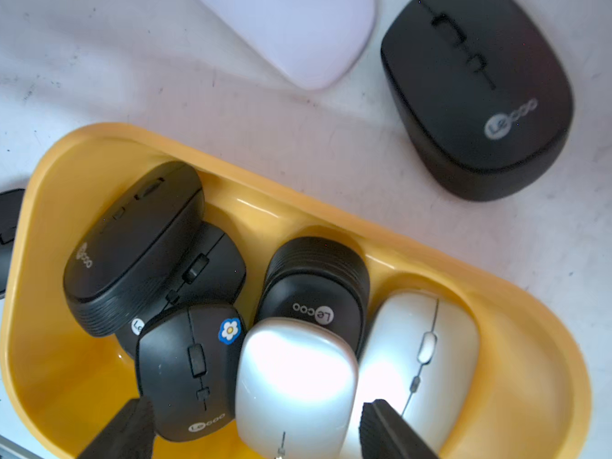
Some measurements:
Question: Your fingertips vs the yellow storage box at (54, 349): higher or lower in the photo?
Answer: Lower

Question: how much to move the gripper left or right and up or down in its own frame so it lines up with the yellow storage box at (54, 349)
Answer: 12.5 cm left / 4.4 cm down

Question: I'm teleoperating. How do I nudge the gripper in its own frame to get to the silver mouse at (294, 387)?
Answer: 1.4 cm right / 3.9 cm down / 4.2 cm forward

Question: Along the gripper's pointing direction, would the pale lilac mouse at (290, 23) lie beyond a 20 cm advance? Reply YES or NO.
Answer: NO

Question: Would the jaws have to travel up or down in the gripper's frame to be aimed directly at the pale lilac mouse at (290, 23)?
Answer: Up

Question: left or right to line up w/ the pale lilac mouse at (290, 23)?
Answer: Right

